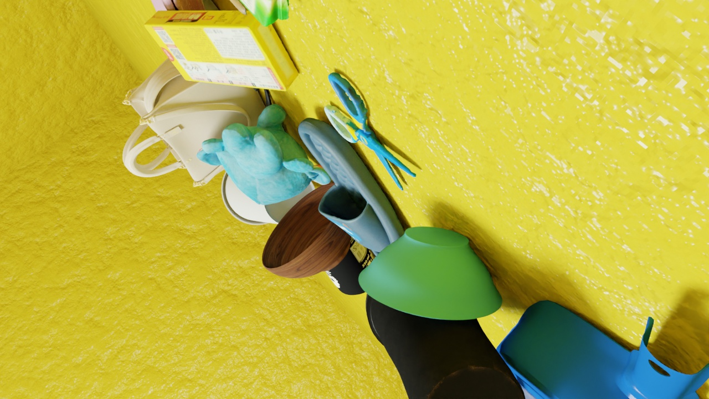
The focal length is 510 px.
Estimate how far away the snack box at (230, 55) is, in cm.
50.2
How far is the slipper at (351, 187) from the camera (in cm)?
56.1
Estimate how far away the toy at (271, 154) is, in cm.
64.4
